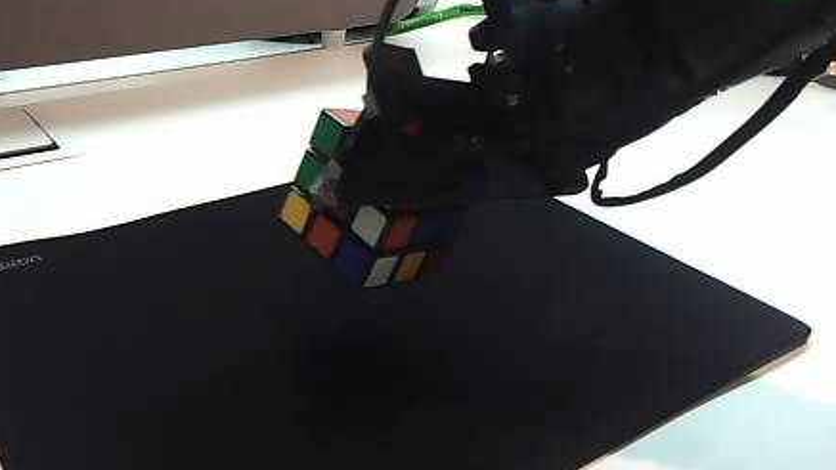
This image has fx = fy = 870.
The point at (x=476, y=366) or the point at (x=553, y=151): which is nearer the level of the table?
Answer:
It's the point at (x=476, y=366).
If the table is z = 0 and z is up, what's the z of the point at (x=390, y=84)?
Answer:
It's 149 millimeters up.
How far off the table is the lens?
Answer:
It's 243 millimeters up.
